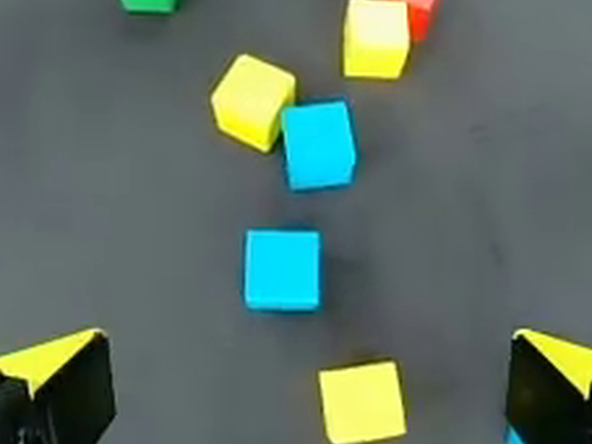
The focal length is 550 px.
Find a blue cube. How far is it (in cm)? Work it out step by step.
Location: (280, 257)
Opposite edges: (281, 231), (281, 309)
Size in the image = 309 - 231 = 78 px
True size ~ 3.3 cm
Distance from the camera = focal length * true size / size in the image = 550 * 3.3 / 78 = 23.3 cm
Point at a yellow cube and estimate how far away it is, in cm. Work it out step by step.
Location: (251, 97)
Opposite edges: (218, 83), (281, 115)
Size in the image = sqrt((281 - 218)**2 + (115 - 83)**2) = 71 px
True size ~ 3.4 cm
Distance from the camera = focal length * true size / size in the image = 550 * 3.4 / 71 = 26.3 cm
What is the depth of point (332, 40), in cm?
30.6
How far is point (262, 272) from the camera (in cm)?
22.1
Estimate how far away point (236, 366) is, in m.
0.232
